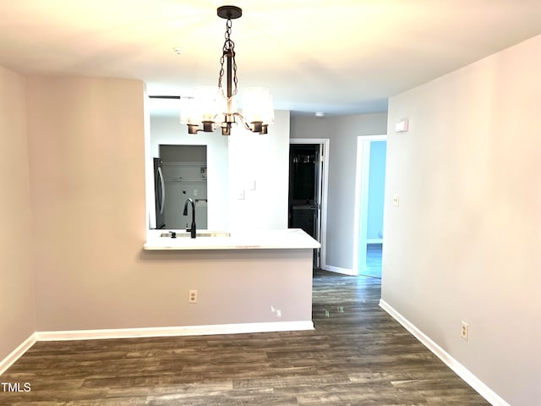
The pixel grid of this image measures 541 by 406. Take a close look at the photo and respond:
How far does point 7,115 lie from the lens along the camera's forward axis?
113 inches

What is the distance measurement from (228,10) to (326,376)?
97.1 inches

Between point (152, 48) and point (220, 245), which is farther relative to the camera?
point (220, 245)

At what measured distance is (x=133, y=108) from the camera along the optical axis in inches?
128

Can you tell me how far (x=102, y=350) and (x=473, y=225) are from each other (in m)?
3.05

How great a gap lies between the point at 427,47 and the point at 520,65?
21.7 inches

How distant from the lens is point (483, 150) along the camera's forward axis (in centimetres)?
257

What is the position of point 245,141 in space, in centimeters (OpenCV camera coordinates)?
(-32, -78, 481)

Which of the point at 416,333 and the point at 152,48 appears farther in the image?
the point at 416,333

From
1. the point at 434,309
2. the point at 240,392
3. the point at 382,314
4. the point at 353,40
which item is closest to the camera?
the point at 353,40

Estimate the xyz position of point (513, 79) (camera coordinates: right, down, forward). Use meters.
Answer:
(1.49, -0.75, 2.32)

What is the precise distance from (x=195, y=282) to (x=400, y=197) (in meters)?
2.15

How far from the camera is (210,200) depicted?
5.82 m

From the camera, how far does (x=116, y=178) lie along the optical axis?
3270 millimetres

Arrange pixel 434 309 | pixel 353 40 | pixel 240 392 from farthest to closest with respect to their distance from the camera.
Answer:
pixel 434 309
pixel 240 392
pixel 353 40

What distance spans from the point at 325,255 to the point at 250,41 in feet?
13.5

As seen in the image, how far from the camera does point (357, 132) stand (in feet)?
17.6

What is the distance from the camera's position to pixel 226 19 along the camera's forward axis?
1.89 meters

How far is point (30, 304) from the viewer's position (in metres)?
3.23

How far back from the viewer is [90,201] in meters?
3.26

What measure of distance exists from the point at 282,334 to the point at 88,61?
8.96ft

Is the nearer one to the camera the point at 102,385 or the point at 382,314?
the point at 102,385

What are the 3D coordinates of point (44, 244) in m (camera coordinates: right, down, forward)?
(-1.94, 0.35, 3.25)
